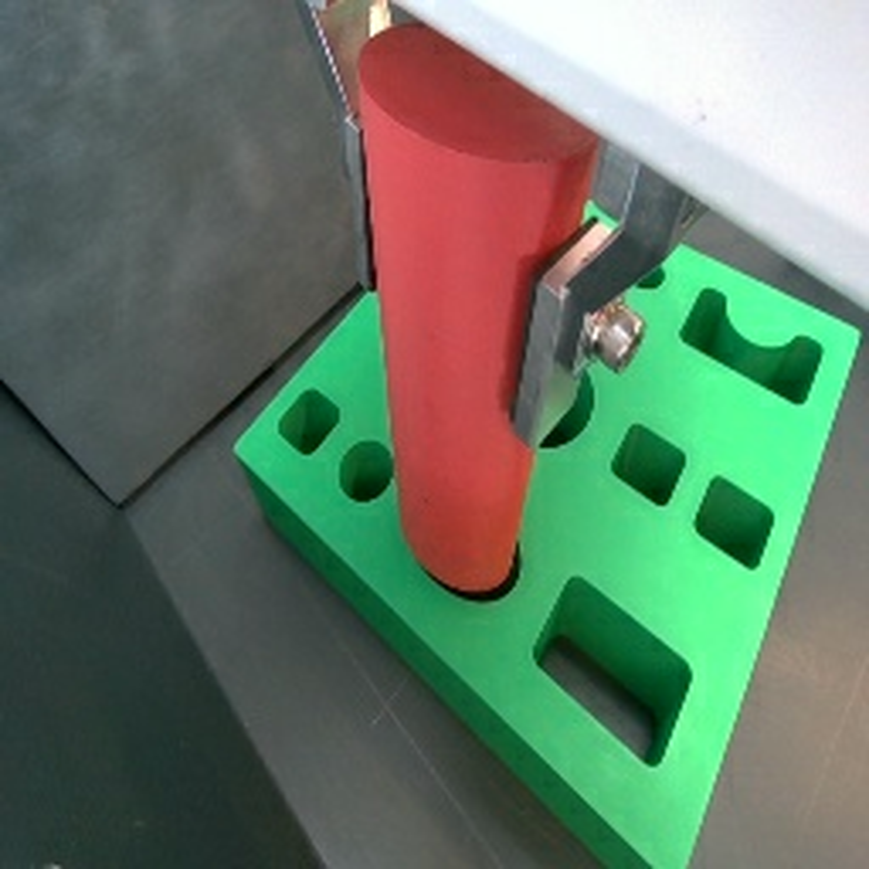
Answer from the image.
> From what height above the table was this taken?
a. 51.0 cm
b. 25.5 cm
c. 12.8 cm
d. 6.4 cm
b
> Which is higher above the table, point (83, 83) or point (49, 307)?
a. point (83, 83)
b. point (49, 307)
a
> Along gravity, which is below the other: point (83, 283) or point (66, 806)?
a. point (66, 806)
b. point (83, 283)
b
